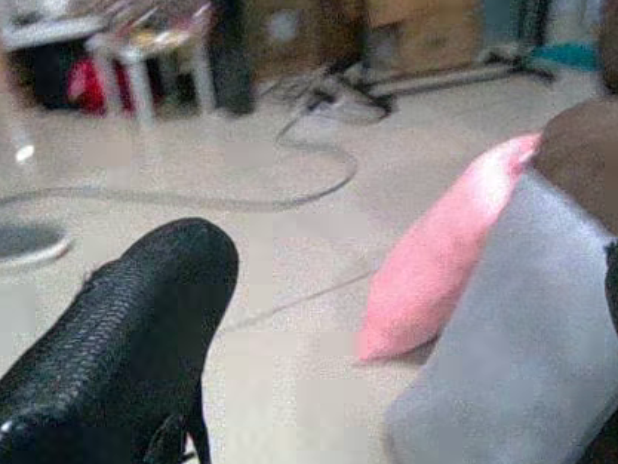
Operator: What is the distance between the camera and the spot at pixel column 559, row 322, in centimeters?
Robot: Its depth is about 52.9 cm.
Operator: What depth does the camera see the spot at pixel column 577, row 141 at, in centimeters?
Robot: The camera is 72.0 cm from the spot at pixel column 577, row 141.
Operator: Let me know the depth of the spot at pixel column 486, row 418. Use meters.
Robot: I'd estimate 0.593 m.
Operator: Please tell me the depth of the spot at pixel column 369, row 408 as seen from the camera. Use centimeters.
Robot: The camera is 90.0 cm from the spot at pixel column 369, row 408.
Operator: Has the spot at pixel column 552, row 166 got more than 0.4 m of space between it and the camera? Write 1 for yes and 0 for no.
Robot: 1
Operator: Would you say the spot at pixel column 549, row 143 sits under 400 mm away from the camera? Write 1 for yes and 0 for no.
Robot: 0
